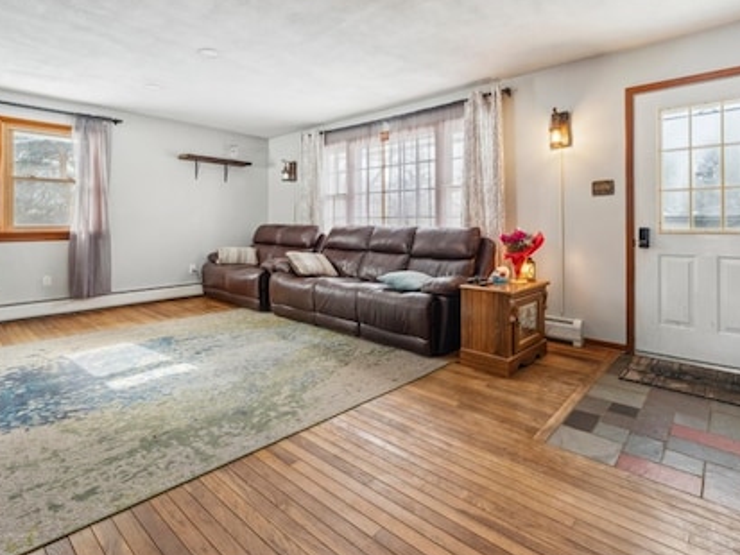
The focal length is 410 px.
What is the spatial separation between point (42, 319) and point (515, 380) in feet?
16.6

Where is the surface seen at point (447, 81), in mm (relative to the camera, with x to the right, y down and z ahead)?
(782, -1943, 3818)

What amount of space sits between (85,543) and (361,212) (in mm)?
4223

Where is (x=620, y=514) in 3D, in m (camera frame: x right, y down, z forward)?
(0.92, 0.85, 1.47)

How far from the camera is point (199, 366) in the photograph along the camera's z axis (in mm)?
3246

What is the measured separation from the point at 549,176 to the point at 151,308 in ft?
16.0

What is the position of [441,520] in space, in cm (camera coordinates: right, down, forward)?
(27, 86, 153)

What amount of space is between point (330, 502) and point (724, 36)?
12.2 feet

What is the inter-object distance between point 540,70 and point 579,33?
72 centimetres

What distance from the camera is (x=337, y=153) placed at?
5.53 metres

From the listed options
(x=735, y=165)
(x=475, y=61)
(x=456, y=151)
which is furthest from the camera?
(x=456, y=151)

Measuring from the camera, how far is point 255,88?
4247 millimetres

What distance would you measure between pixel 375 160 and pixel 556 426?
3.81 meters

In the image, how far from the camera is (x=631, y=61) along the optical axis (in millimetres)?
2890

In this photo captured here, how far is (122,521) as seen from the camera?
65.3 inches

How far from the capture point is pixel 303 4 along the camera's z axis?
8.33ft

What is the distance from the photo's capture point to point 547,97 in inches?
133

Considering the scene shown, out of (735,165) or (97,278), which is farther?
(97,278)

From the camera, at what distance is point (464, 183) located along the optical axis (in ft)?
13.0

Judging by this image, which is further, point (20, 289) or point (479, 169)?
point (20, 289)

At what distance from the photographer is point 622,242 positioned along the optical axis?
3053mm

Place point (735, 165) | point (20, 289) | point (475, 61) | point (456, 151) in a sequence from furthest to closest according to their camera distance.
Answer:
point (20, 289), point (456, 151), point (475, 61), point (735, 165)

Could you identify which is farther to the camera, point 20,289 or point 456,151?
point 20,289
